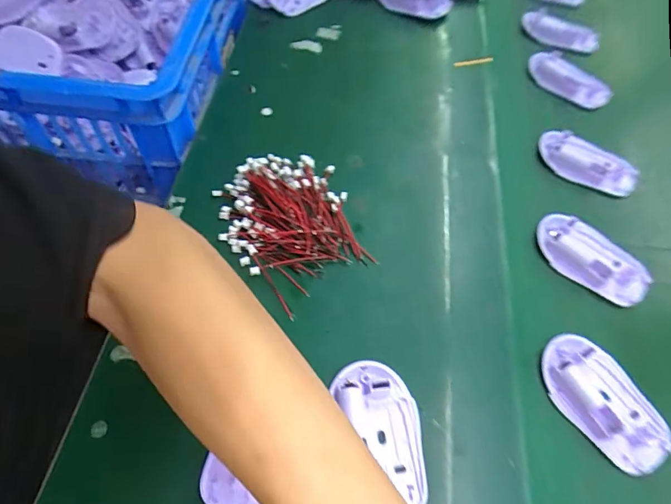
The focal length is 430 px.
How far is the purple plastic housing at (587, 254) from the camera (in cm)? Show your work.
Endpoints: (537, 226), (646, 294)
Actual size ~ 11.2 cm
Size in the image = sqrt((646 - 537)**2 + (294 - 226)**2) = 128 px
Depth = focal length * actual size / size in the image = 430 * 11.2 / 128 = 37.6 cm
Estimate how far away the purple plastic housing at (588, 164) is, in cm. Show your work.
Endpoints: (538, 140), (634, 189)
Actual size ~ 10.8 cm
Size in the image = sqrt((634 - 538)**2 + (189 - 140)**2) = 108 px
Depth = focal length * actual size / size in the image = 430 * 10.8 / 108 = 43.0 cm
